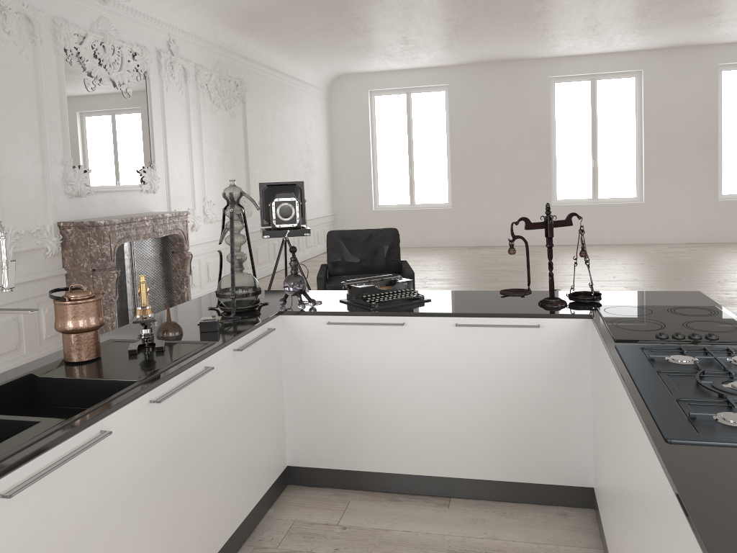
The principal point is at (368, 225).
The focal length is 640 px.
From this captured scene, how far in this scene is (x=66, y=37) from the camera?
5.92 m

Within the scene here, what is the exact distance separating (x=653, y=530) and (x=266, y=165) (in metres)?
9.50

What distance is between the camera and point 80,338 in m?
2.34

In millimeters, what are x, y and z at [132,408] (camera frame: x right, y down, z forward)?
(-722, 559, 1942)

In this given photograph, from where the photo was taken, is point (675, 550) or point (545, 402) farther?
point (545, 402)

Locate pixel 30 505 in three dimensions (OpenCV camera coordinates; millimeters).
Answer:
(-818, 678, 1539)

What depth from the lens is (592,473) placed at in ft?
9.31

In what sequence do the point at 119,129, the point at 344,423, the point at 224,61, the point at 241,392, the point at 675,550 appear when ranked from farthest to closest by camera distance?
the point at 224,61, the point at 119,129, the point at 344,423, the point at 241,392, the point at 675,550

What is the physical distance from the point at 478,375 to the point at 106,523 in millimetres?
1683

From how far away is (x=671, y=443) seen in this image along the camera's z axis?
1454 mm

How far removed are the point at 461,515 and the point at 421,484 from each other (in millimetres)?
257

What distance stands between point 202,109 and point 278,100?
2832 millimetres

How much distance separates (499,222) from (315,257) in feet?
13.0

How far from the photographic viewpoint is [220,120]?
896cm

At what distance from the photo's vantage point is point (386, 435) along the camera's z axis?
3.05m

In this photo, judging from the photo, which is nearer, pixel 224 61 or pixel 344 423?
pixel 344 423

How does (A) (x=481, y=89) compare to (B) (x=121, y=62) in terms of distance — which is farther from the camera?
(A) (x=481, y=89)

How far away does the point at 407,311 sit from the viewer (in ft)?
9.84

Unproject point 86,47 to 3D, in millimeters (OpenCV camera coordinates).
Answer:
(-2744, -1737, 6196)

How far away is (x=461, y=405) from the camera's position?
295 centimetres

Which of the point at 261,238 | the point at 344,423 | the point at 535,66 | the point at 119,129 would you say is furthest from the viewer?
the point at 535,66

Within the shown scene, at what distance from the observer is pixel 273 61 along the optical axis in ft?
35.4

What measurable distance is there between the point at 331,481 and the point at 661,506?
6.67 ft
